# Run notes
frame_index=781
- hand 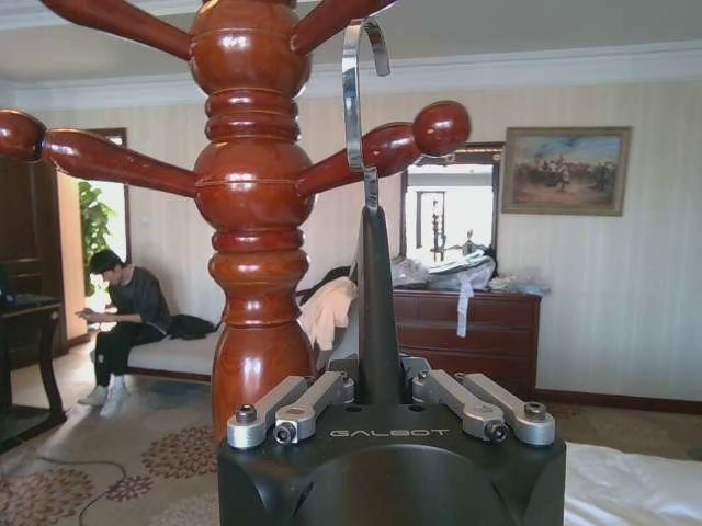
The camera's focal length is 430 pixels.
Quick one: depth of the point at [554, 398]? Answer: 3.23 m.
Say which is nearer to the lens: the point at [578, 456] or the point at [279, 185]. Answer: The point at [279, 185].
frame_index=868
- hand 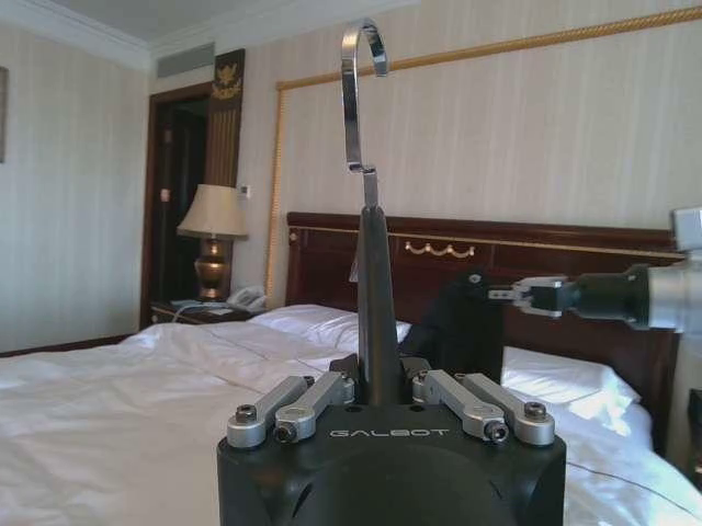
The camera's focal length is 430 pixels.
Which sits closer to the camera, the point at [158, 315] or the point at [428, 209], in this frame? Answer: The point at [428, 209].
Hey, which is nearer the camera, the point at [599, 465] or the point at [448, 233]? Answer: The point at [599, 465].
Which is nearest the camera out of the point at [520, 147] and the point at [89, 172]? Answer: The point at [520, 147].
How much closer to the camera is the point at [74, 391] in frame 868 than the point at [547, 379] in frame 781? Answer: 2.09 m.
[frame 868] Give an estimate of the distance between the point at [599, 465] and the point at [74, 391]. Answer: 1.31 m.
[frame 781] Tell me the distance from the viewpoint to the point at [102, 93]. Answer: 3.77 m.
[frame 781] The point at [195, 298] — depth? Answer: 3.79 m.
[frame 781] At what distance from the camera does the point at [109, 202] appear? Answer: 4.18 m.
